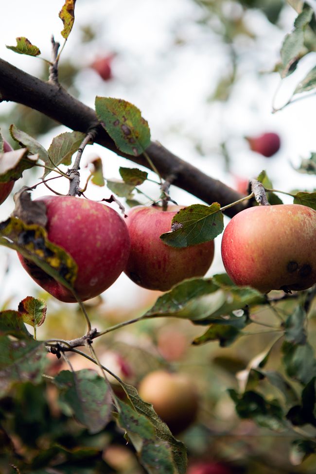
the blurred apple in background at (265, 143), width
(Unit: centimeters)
6.4
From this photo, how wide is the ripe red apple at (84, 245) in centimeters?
7.5
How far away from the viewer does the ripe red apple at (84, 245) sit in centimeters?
50.7
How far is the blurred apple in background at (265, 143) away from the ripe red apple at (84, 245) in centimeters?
95.8
